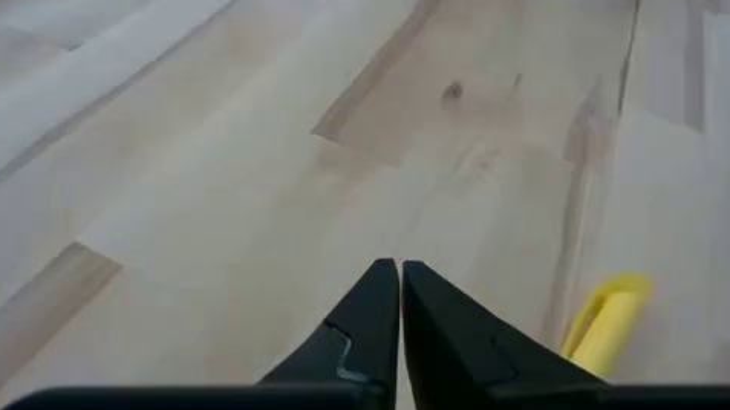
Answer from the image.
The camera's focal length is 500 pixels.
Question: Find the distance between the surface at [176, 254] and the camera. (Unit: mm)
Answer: 180

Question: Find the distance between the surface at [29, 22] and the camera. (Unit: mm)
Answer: 256

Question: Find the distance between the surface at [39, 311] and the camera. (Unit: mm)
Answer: 161

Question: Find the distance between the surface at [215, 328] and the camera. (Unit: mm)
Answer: 165

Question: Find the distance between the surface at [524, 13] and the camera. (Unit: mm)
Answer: 313

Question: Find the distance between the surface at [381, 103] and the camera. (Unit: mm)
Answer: 244

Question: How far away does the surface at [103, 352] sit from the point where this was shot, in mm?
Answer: 155

